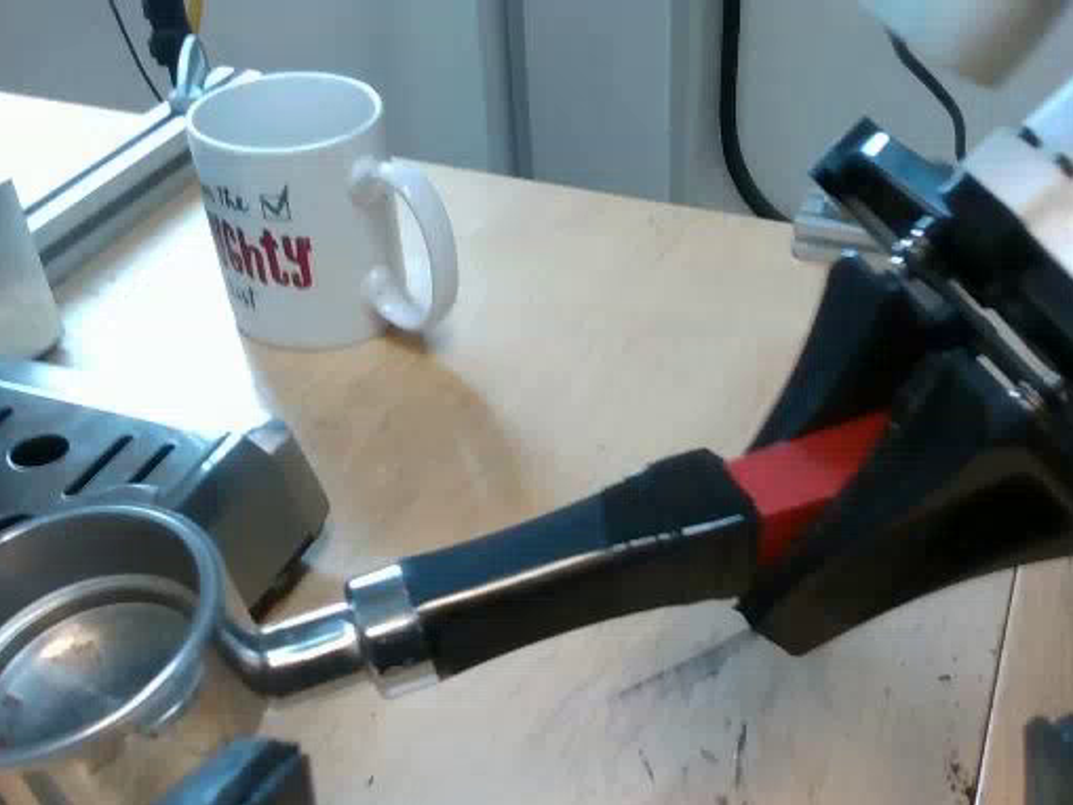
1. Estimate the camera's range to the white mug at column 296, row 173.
Roughly 0.516 metres from the viewpoint.
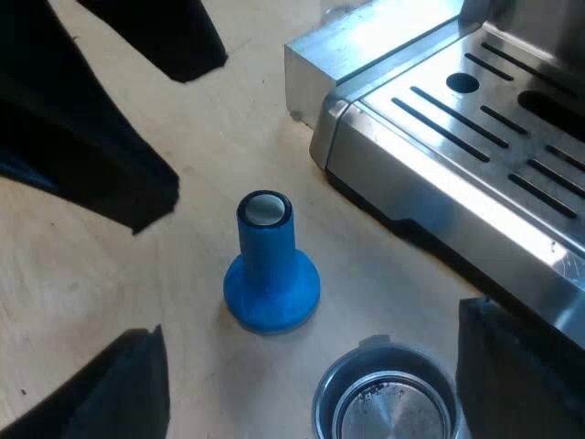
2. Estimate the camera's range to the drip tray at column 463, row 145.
Roughly 0.291 metres from the viewpoint.
